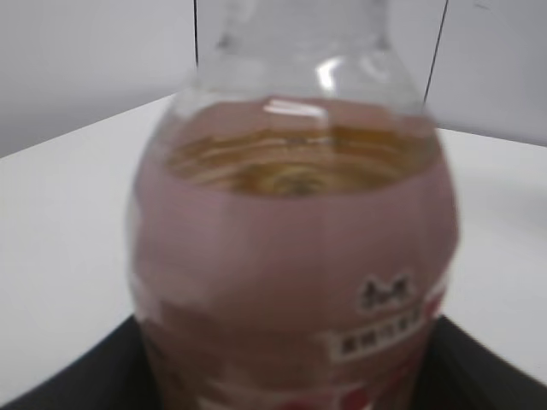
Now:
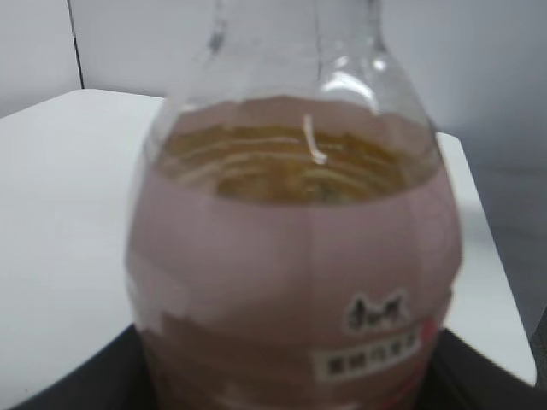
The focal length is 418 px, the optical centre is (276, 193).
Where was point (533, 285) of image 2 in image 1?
out of view
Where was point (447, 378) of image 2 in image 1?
on the gripper
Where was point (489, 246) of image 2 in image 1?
out of view
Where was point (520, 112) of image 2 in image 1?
out of view
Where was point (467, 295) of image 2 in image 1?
out of view
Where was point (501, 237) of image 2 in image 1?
out of view
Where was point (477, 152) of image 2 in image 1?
out of view
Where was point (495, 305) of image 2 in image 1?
out of view
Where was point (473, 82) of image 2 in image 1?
out of view
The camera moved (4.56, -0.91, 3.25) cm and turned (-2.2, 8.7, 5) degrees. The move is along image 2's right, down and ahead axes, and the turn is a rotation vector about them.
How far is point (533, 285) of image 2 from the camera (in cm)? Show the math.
Match in image 1: out of view, so can't triangulate
Estimated depth ≈ 54.1 cm
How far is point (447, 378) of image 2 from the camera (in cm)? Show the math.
Match in image 1: it moves with the camera, so can't triangulate
Estimated depth ≈ 6.8 cm
